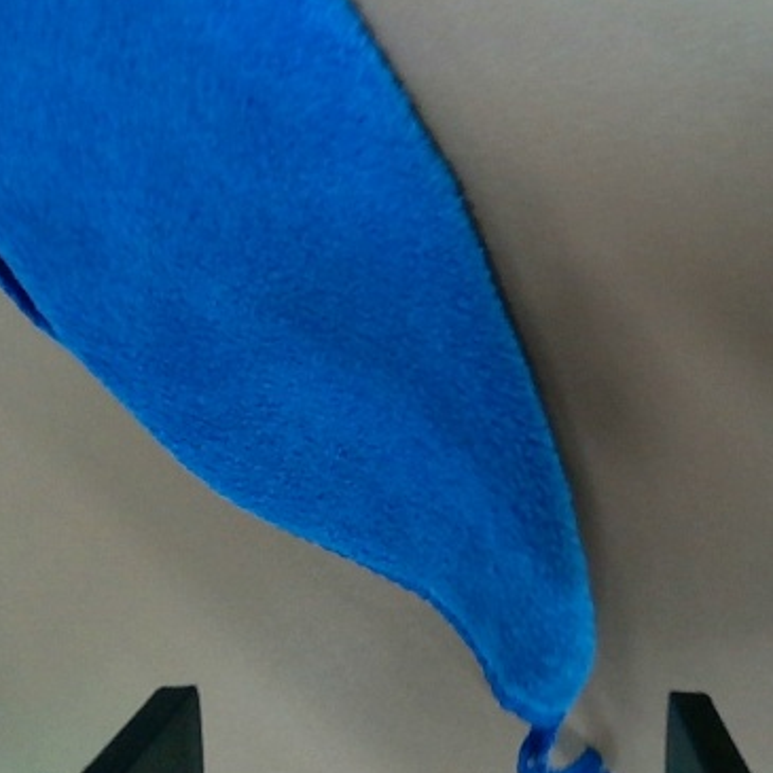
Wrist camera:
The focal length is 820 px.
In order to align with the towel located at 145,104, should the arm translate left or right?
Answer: left
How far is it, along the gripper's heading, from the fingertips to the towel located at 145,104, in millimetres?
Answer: 17 mm
